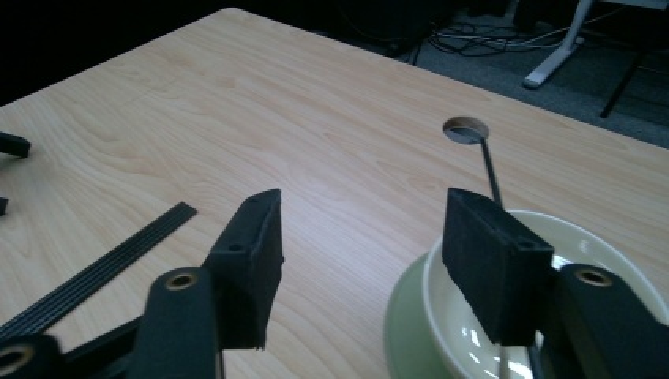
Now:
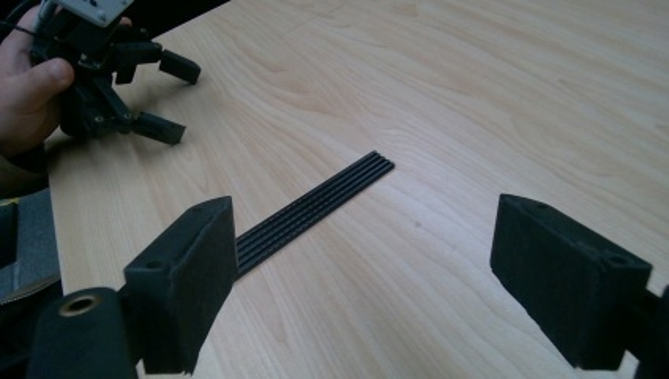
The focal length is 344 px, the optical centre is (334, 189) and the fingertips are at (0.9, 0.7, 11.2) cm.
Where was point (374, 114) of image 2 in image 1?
[188, 171]
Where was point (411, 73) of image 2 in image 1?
[221, 135]
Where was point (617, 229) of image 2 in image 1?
[343, 237]
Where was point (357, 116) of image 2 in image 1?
[174, 174]
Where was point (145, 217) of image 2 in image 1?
out of view
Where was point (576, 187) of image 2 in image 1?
[322, 210]
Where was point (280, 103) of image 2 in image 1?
[108, 169]
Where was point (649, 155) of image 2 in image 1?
[369, 182]
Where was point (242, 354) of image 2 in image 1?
out of view
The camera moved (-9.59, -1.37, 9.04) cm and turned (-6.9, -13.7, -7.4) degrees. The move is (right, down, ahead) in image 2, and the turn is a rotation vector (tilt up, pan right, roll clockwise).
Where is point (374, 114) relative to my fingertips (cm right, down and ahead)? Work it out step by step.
In image 1: (188, 171)
Lens distortion: small
Without the rotation = (188, 171) rotated by (6.9, 13.7, 7.4) degrees = (282, 119)
Parallax in x = 282 - 374 = -92 px
Pixels from centre = 282 - 334 = -52 px
Depth = (focal length * move right - pixels from centre * move ahead) / parallax = (344 * (-9.59) - (-52) * 9.04) / (-92) = (-3298.96 - (-470.08)) / (-92) = -2828.88 / (-92) = 30.7 cm
Right of the camera = (x - centre x) * depth / focal length = (374 - 334) * 30.7 / 344 = 3.6 cm
Down from the camera = (y - centre y) * depth / focal length = (114 - 189) * 30.7 / 344 = -6.7 cm
From the fingertips = (right, down, depth) - fingertips = (3.6, -6.7, 30.7) - (0.9, 0.7, 11.2) = (2.7, -7.4, 19.5) cm
If I closed now, would that point be between the fingertips? no
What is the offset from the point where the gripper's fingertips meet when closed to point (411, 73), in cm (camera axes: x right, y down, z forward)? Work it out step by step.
In image 1: (221, 135)
Lens distortion: small
Without the rotation = (221, 135) rotated by (6.9, 13.7, 7.4) degrees = (315, 86)
Parallax in x = 315 - 411 = -96 px
Pixels from centre = 315 - 334 = -19 px
Depth = (focal length * move right - pixels from centre * move ahead) / parallax = (344 * (-9.59) - (-19) * 9.04) / (-96) = (-3298.96 - (-171.76)) / (-96) = -3127.2 / (-96) = 32.6 cm
Right of the camera = (x - centre x) * depth / focal length = (411 - 334) * 32.6 / 344 = 7.3 cm
Down from the camera = (y - centre y) * depth / focal length = (73 - 189) * 32.6 / 344 = -11.0 cm
From the fingertips = (right, down, depth) - fingertips = (7.3, -11.0, 32.6) - (0.9, 0.7, 11.2) = (6.4, -11.7, 21.4) cm
If I closed now, would that point be between the fingertips? no
